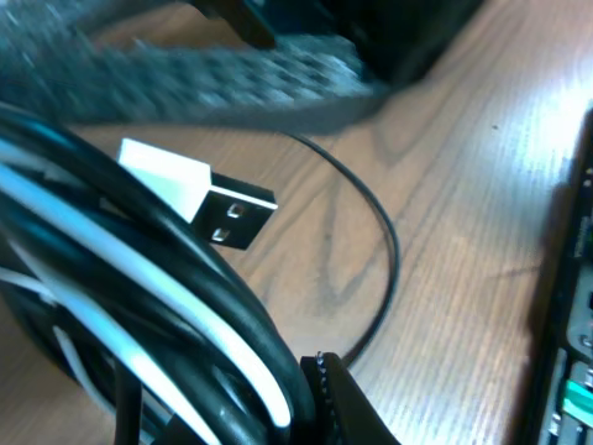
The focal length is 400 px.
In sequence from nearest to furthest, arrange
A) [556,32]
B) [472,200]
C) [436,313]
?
[436,313] < [472,200] < [556,32]

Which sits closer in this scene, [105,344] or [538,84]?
[105,344]

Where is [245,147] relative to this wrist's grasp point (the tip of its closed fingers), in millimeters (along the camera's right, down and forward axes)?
(-36, -94, 228)

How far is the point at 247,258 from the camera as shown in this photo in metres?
0.29

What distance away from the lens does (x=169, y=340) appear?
0.06 meters

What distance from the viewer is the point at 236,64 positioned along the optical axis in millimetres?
73

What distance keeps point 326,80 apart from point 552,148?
414 millimetres

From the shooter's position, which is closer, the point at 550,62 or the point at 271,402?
the point at 271,402

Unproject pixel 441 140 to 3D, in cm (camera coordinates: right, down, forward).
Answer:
(13.4, -7.6, 37.8)

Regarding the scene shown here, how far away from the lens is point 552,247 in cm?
35.8

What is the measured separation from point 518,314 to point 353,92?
12.20 inches

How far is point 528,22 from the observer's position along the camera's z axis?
0.48 meters

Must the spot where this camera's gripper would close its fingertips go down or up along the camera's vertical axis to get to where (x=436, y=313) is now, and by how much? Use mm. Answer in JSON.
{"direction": "down", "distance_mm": 35}

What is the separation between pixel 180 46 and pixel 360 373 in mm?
303

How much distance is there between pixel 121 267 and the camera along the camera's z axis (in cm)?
5.9

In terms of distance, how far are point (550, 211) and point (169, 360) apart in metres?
0.40

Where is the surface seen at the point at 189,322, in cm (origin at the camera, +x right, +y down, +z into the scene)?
(-1.7, 1.6, 6.2)

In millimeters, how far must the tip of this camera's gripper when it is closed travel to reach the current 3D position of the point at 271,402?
28

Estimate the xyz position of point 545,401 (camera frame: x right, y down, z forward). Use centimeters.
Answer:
(17.4, 12.5, 28.5)

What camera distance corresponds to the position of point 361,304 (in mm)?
296

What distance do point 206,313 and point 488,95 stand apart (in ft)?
1.43

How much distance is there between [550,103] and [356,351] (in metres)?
0.35

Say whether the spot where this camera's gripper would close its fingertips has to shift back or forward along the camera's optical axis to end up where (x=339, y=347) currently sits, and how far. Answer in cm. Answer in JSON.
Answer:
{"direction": "forward", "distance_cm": 18.5}

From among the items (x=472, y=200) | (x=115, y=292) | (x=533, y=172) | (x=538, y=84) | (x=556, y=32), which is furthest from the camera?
(x=556, y=32)

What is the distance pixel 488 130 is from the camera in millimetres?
397

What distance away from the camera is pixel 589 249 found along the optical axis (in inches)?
13.16

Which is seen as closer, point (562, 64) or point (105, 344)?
point (105, 344)
